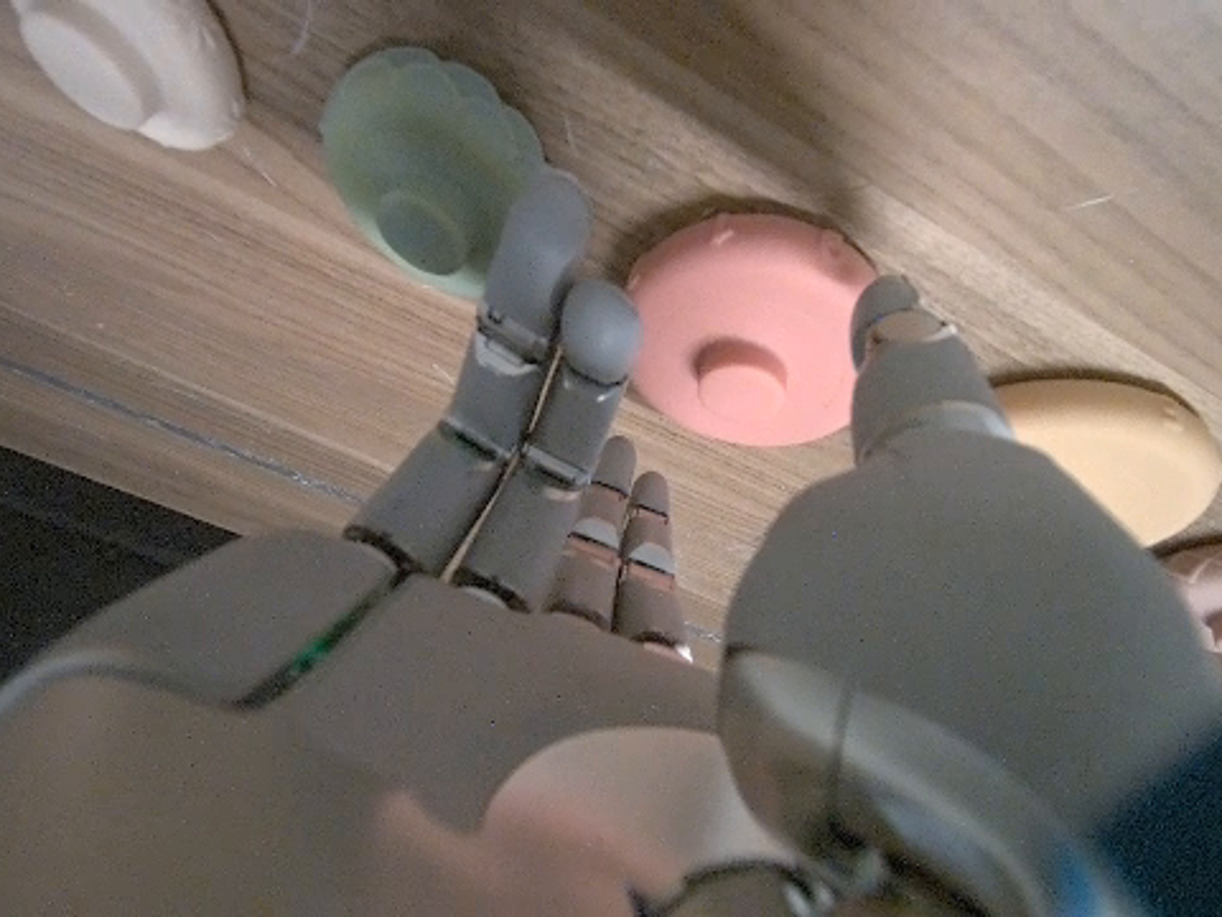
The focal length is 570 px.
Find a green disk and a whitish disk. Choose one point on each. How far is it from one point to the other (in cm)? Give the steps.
Green disk: pixel (431, 159), depth ≈ 14.0 cm
Whitish disk: pixel (123, 57), depth ≈ 13.3 cm
Offset across the image ≈ 7.2 cm
Depth offset = 14.0 - 13.3 = 0.7 cm
Distance = √(offset across the image² + depth offset²) = √(7.2² + 0.7²) = 7.2 cm
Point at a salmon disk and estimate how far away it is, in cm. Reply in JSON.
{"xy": [749, 317], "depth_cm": 15.7}
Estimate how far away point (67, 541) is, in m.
0.557
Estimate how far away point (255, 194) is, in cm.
19.3
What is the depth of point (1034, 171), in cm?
12.6
